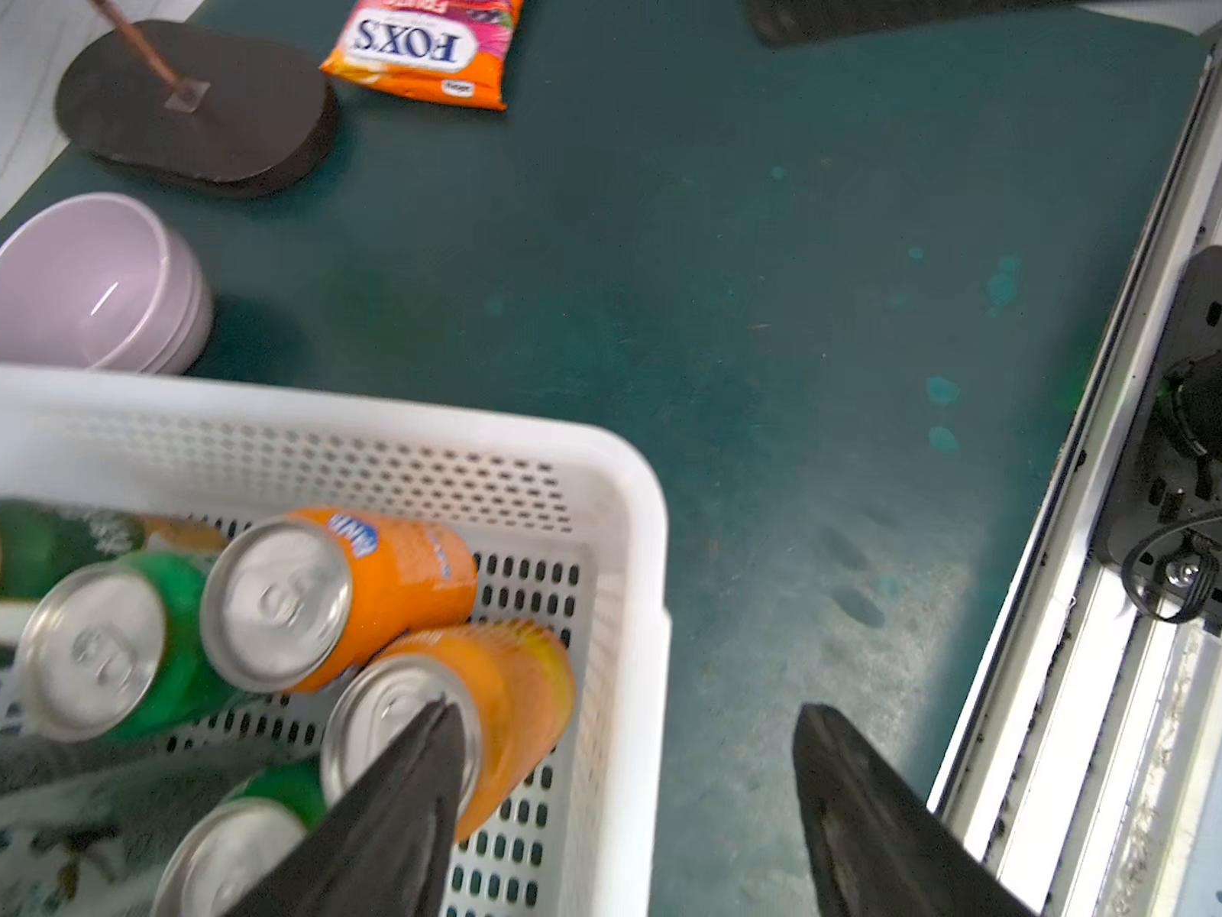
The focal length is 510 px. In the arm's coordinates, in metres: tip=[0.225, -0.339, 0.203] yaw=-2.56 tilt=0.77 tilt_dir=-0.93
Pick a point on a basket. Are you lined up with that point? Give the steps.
Basket: pixel (547, 494)
Where the gripper would land if lowered vertically: (646, 676)
Error right in the picture ~ -0.042 m
Error up in the picture ~ 0.066 m
Picture right, in the arm's axes = (cos(yaw), sin(yaw)) = (cos(-2.56), sin(-2.56)) = (-0.836, -0.549)
Picture up, in the arm's axes = (-sin(yaw), cos(yaw)) = (0.549, -0.836)
Move = error right * picture right + error up * picture up = -0.042 * (-0.836, -0.549) + 0.066 * (0.549, -0.836) = (0.071, -0.032) m
New position = tip + move = (0.225, -0.339) + (0.071, -0.032) = (0.296, -0.371) m
Distance to move = sqrt(0.071**2 + (-0.032)**2) = 0.078 m
Lined up (within 0.02 m)? 0.078 >= 0.02, so no
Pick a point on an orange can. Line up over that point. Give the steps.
Orange can: pixel (324, 581)
Where the gripper would land if lowered vertically: (646, 676)
Error right in the picture ~ -0.107 m
Error up in the picture ~ 0.030 m
Picture right, in the arm's axes = (cos(yaw), sin(yaw)) = (cos(-2.56), sin(-2.56)) = (-0.836, -0.549)
Picture up, in the arm's axes = (-sin(yaw), cos(yaw)) = (0.549, -0.836)
Move = error right * picture right + error up * picture up = -0.107 * (-0.836, -0.549) + 0.030 * (0.549, -0.836) = (0.106, 0.034) m
New position = tip + move = (0.225, -0.339) + (0.106, 0.034) = (0.331, -0.305) m
Distance to move = sqrt(0.106**2 + 0.034**2) = 0.111 m
Lined up before moving (within 0.02 m)? 0.111 >= 0.02, so no
